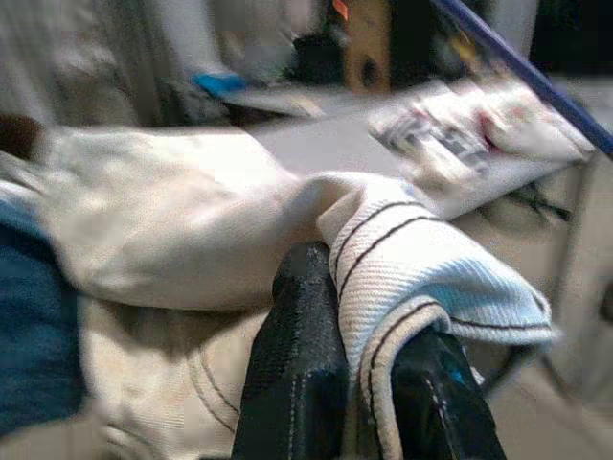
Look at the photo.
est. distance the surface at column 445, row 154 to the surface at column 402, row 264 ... 63.7 cm.
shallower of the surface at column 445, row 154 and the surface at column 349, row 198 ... The surface at column 349, row 198.
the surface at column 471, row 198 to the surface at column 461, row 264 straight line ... 54.9 cm.
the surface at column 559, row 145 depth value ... 65.5 cm.
